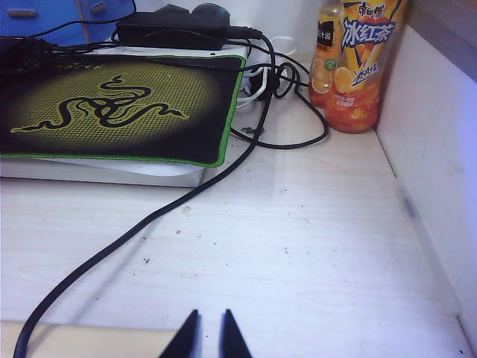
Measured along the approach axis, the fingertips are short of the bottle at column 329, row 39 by 39 centimetres.
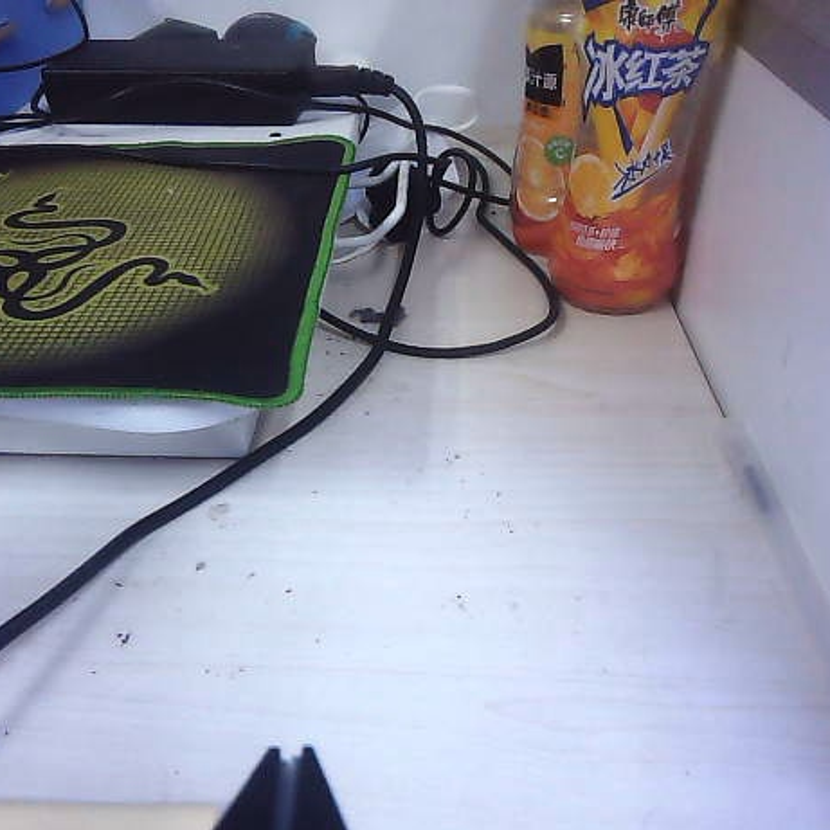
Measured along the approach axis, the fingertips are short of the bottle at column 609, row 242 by 34 centimetres.
